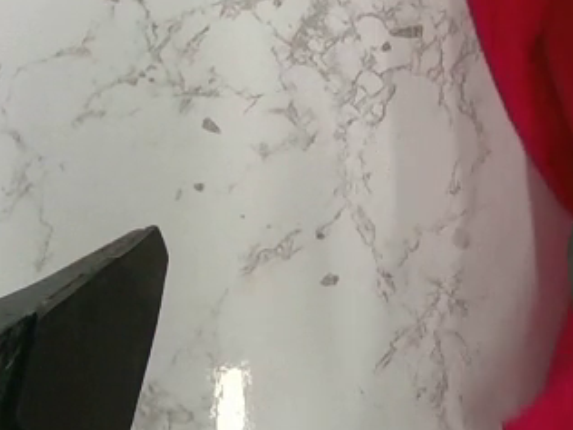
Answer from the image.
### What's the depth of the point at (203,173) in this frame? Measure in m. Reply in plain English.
From the lens, the point at (203,173) is about 0.375 metres away.

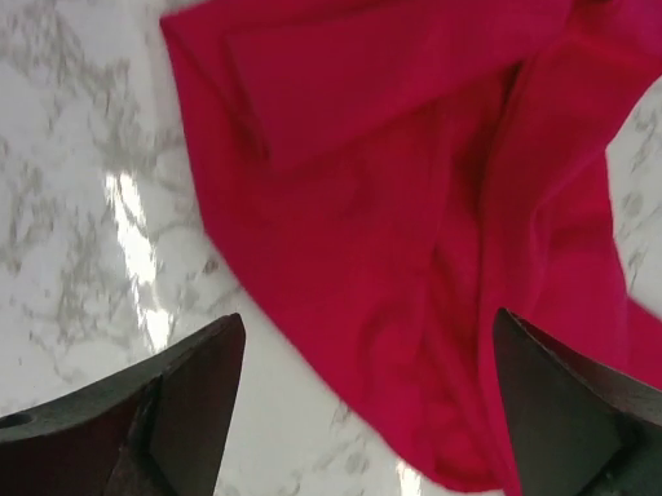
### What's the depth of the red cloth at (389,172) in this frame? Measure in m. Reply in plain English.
From the lens, the red cloth at (389,172) is about 0.207 metres away.

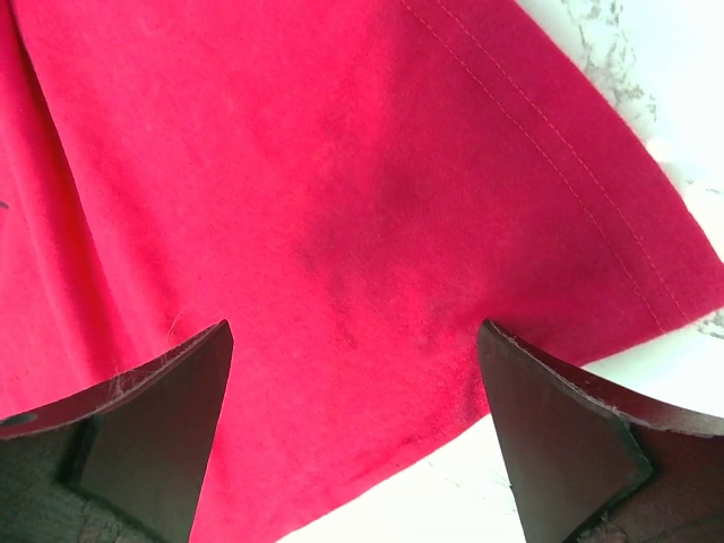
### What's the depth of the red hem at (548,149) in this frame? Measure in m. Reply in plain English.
From the lens, the red hem at (548,149) is about 0.126 metres away.

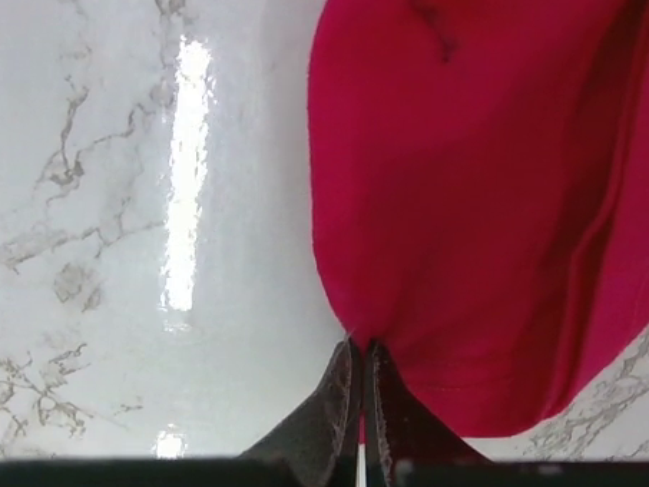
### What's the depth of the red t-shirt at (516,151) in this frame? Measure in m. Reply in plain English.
From the lens, the red t-shirt at (516,151) is about 0.128 metres away.

